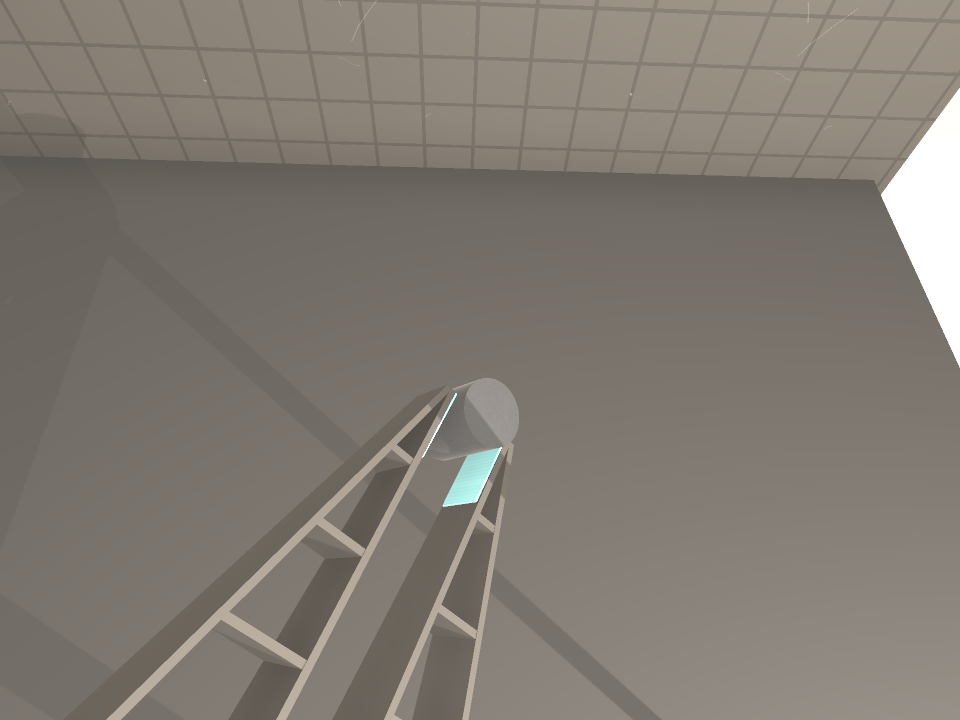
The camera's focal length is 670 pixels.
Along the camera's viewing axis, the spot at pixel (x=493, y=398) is 19.7 cm out.
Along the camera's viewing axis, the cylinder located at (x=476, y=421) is 19.0 cm out.
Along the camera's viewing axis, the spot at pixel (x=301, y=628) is 15.9 cm out.
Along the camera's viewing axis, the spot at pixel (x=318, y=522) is 15.7 cm out.
